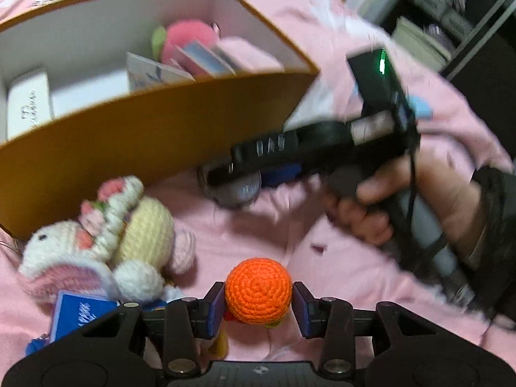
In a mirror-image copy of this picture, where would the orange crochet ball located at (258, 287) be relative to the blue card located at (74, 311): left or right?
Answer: Left.
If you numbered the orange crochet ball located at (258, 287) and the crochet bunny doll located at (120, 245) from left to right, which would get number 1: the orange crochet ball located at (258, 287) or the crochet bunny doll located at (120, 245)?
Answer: The crochet bunny doll.
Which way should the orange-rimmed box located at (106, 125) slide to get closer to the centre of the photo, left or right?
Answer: Right.
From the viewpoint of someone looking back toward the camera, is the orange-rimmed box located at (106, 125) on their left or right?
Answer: Right.
